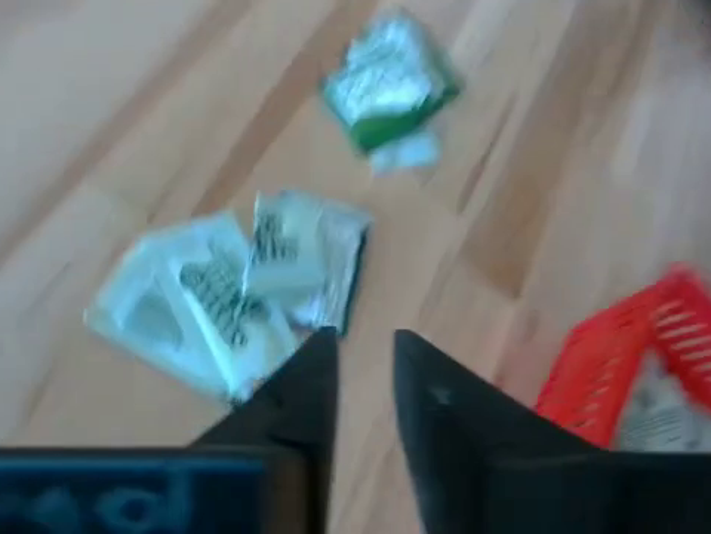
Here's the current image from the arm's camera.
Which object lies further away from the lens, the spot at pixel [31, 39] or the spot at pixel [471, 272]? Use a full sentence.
Depth comparison of the spot at pixel [31, 39] and the spot at pixel [471, 272]: the farther is the spot at pixel [471, 272].
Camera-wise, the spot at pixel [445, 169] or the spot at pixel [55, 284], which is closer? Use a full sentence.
Of the spot at pixel [445, 169] and the spot at pixel [55, 284], the lower depth value goes to the spot at pixel [55, 284].
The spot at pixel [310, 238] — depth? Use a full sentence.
From the lens, the spot at pixel [310, 238] is about 19.0 cm away.
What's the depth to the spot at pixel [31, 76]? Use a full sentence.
The distance from the camera to the spot at pixel [31, 76] is 16.5 cm.
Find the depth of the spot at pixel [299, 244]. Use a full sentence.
In camera coordinates, the spot at pixel [299, 244] has a depth of 18.7 cm.
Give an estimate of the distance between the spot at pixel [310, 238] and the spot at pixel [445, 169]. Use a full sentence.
As the crow flies, the spot at pixel [310, 238] to the spot at pixel [445, 169] is 8.6 cm.
